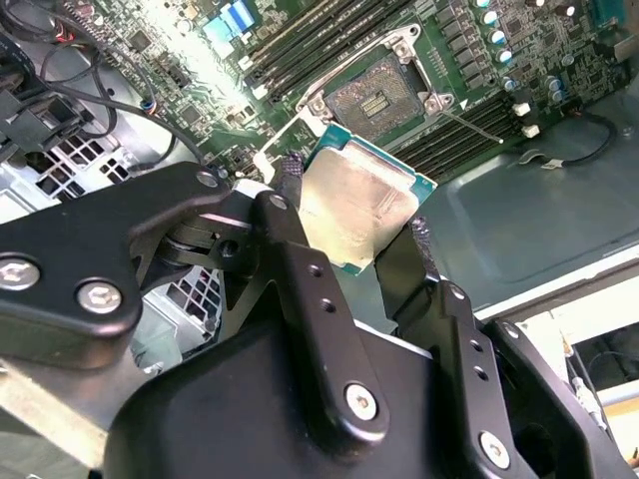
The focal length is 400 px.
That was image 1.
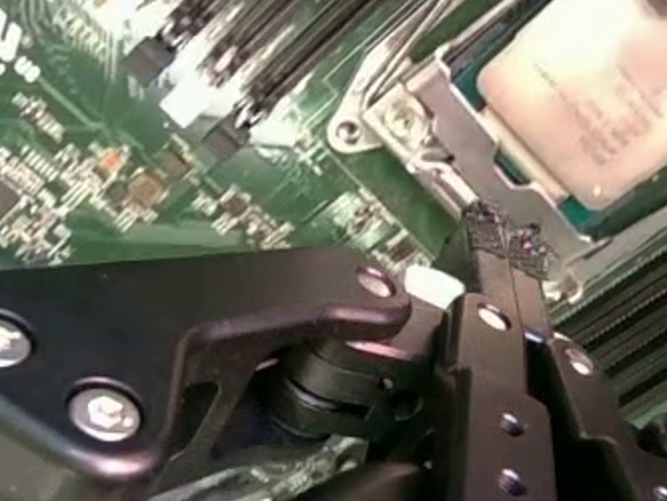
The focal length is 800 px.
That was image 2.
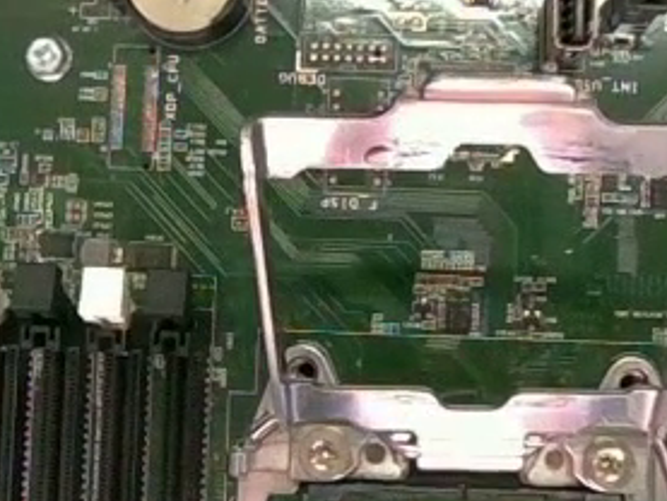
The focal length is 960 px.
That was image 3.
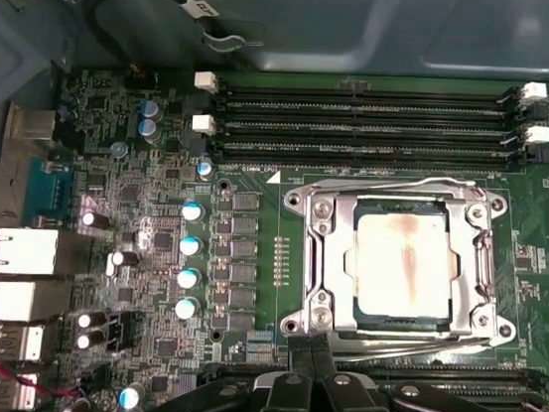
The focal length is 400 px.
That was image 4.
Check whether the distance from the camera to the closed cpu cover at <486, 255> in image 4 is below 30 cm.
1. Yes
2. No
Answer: 1. Yes
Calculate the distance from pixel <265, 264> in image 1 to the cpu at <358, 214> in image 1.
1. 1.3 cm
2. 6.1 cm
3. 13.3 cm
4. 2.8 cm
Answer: 2. 6.1 cm
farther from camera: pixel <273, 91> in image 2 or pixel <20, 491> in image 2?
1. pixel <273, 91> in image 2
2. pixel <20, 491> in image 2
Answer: 1. pixel <273, 91> in image 2
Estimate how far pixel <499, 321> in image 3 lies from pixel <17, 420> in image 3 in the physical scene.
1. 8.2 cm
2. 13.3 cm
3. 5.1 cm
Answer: 1. 8.2 cm
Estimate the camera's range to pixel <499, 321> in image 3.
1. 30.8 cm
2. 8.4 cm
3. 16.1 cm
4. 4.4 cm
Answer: 3. 16.1 cm
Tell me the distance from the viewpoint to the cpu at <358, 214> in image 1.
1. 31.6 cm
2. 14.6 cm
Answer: 2. 14.6 cm
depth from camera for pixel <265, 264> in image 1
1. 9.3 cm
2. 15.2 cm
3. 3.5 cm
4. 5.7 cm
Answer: 1. 9.3 cm
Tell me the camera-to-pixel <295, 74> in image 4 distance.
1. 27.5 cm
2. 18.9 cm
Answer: 2. 18.9 cm
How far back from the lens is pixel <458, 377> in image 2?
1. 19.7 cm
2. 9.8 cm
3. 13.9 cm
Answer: 2. 9.8 cm
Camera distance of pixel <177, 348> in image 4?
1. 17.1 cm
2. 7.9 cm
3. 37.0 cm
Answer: 1. 17.1 cm
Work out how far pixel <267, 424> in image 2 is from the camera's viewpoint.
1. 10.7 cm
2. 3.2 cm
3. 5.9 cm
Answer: 1. 10.7 cm
